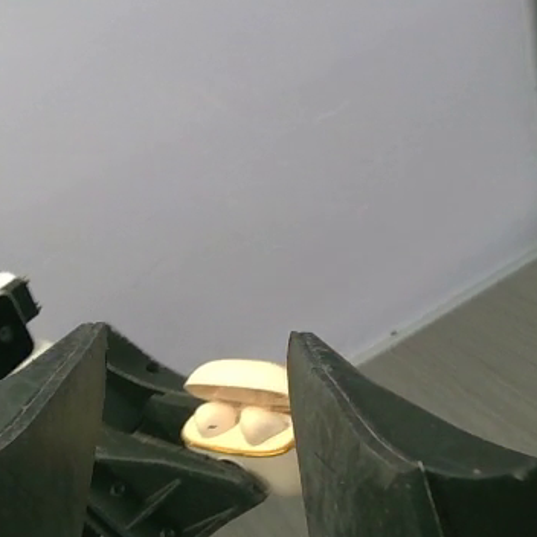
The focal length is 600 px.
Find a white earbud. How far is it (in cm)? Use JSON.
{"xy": [214, 417], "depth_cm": 23.2}
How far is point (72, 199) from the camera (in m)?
0.638
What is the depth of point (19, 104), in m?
0.588
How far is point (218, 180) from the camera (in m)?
0.687
